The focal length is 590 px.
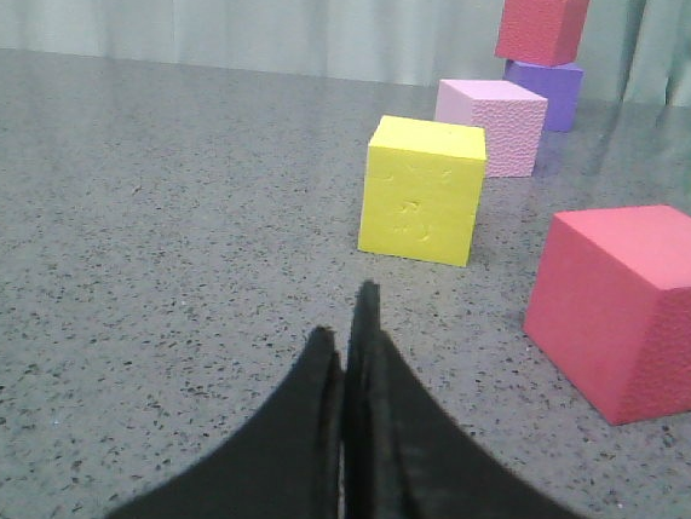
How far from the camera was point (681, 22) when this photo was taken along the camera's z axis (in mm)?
697

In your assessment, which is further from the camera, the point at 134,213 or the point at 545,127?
the point at 545,127

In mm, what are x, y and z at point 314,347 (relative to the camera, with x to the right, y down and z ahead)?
(-6, 17, 113)

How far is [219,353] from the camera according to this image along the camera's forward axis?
0.240 metres

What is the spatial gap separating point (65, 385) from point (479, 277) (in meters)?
0.197

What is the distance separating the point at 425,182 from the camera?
0.987ft

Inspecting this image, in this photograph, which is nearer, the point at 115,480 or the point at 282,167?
the point at 115,480

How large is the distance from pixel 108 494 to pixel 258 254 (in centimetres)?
15.5

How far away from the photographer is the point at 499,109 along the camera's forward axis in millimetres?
422

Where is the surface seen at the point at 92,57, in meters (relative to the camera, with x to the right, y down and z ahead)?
(-0.303, -0.243, 0.715)

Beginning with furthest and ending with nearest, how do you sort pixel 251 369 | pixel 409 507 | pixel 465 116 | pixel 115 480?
pixel 465 116, pixel 251 369, pixel 115 480, pixel 409 507

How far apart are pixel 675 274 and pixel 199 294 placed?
19.6cm

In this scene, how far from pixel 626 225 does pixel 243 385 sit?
0.533ft

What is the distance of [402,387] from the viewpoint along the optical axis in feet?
0.313

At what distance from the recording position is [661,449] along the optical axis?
211 mm

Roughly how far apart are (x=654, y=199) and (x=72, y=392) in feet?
1.314

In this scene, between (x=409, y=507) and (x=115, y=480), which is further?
(x=115, y=480)

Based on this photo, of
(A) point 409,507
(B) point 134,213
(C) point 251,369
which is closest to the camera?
(A) point 409,507

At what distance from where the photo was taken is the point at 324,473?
0.077 m

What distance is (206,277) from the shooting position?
0.954 ft

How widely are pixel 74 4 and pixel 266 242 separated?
0.543 metres

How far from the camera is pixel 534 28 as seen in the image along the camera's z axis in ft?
1.799

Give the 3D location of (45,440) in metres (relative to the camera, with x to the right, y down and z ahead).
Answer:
(-0.096, 0.058, 0.196)
